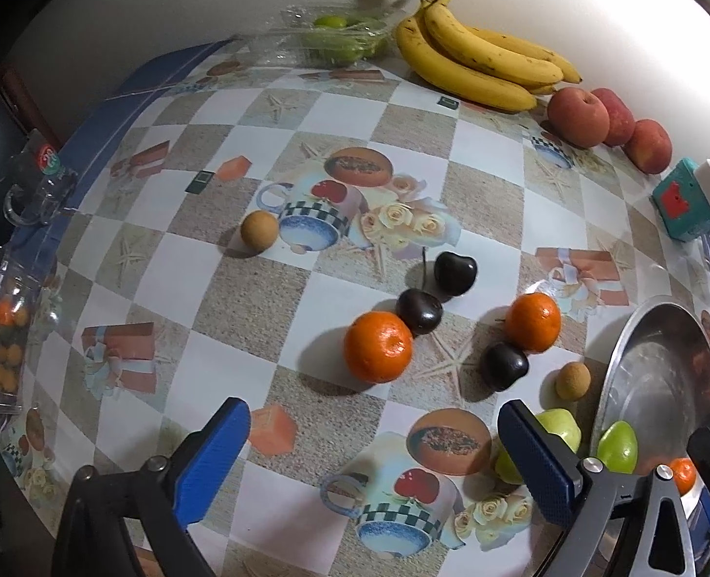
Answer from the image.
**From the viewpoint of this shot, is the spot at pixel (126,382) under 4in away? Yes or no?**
No

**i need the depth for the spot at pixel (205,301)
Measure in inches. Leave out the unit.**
7

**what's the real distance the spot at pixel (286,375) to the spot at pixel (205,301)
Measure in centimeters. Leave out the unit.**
8

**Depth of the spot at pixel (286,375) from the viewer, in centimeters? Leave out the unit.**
17

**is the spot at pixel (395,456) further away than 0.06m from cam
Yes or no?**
Yes

